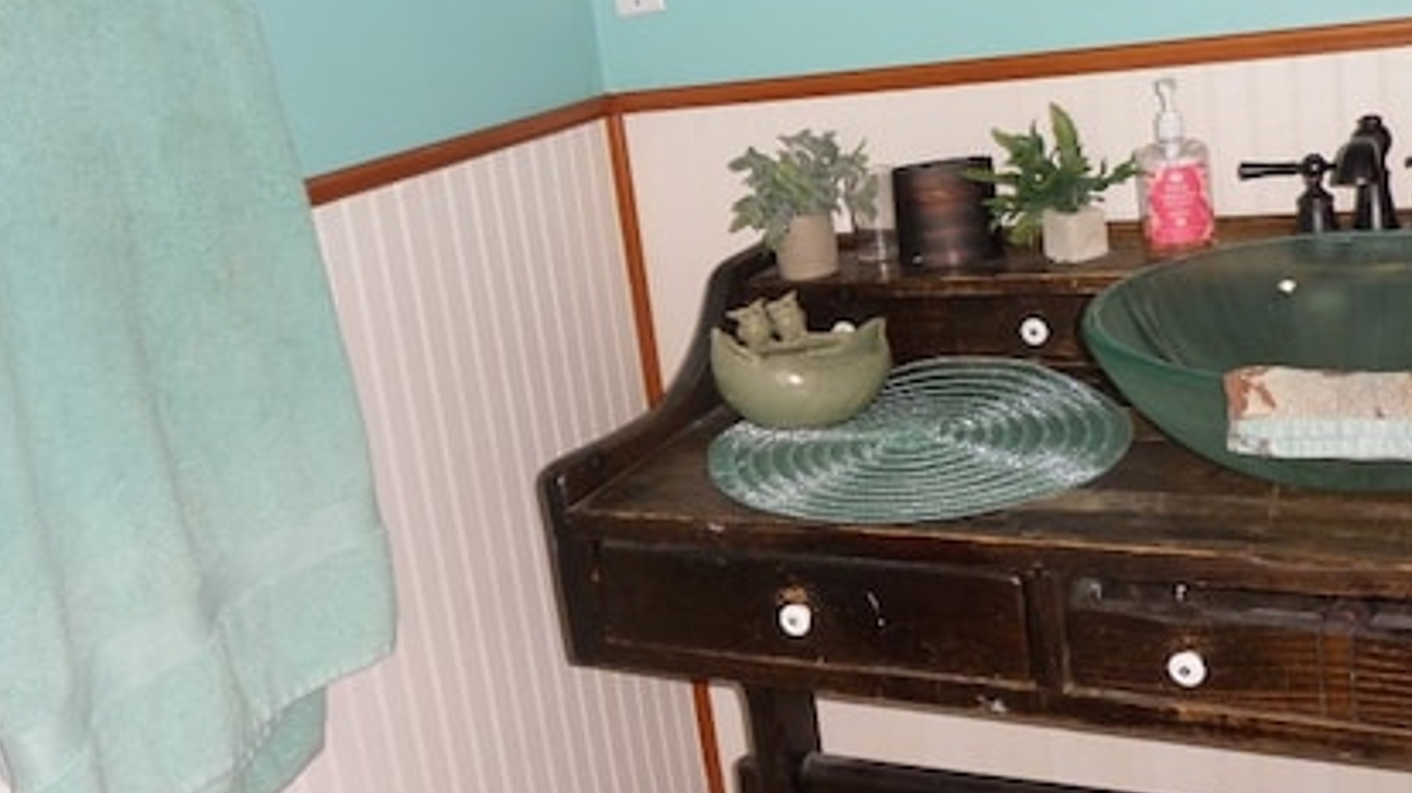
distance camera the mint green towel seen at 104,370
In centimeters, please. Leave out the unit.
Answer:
129.7
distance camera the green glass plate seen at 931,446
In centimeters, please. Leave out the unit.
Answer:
152.0
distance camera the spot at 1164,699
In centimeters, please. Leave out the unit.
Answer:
135.7
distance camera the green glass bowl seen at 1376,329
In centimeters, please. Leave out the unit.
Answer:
156.3
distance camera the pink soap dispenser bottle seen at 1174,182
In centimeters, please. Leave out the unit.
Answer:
165.0
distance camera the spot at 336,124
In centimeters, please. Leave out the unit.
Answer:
164.9
